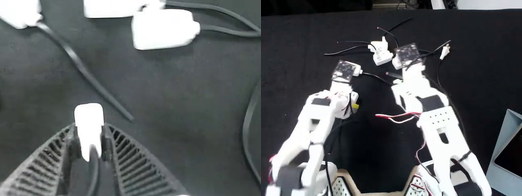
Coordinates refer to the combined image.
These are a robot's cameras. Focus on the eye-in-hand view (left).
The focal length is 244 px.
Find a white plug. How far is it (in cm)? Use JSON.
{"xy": [88, 120], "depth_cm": 13.2}
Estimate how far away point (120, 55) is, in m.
0.231
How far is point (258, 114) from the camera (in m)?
0.222
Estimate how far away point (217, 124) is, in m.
0.219
